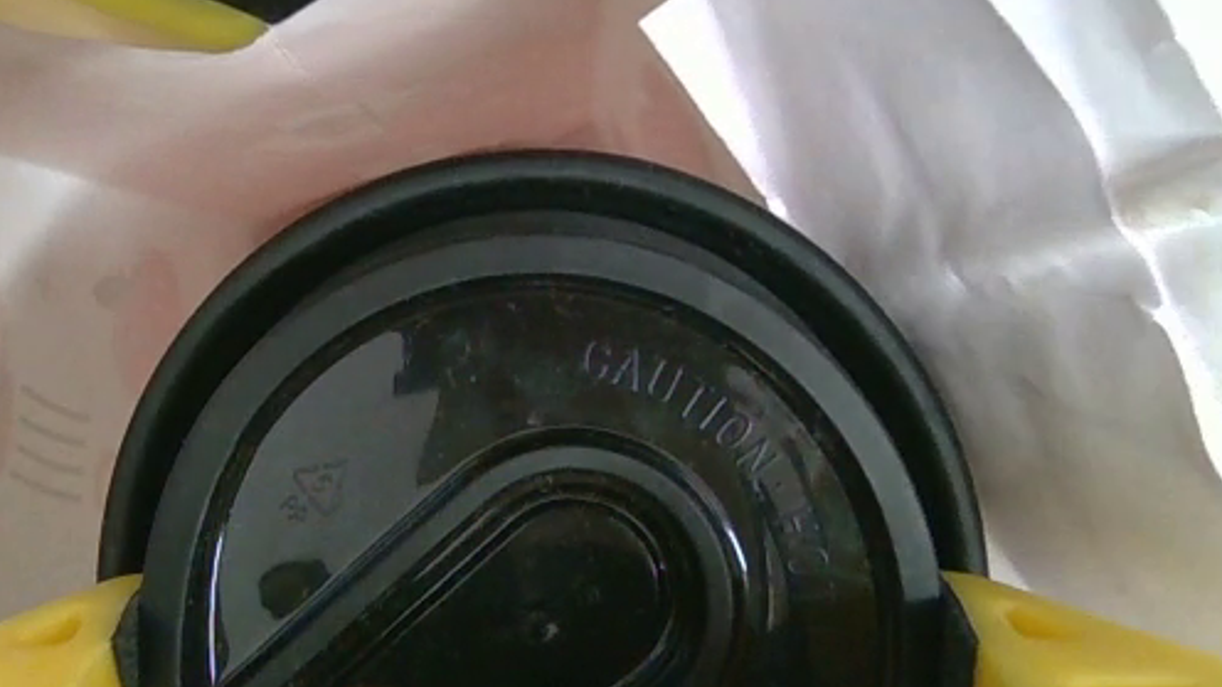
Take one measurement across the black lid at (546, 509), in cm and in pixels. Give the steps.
Real size ≈ 8.2 cm
Edges: (109, 511), (971, 508)
Size in the image = √((971 - 109)² + (511 - 508)²) = 862 px
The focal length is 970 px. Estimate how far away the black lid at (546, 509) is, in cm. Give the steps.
Depth = focal length · real size / size in the image = 970 · 8.2 / 862 = 9.2 cm
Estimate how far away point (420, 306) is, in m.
0.09
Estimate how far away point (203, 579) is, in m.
0.08
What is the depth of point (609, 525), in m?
0.09
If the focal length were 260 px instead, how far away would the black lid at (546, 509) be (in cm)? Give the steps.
Depth = focal length · real size / size in the image = 260 · 8.2 / 862 = 2.5 cm
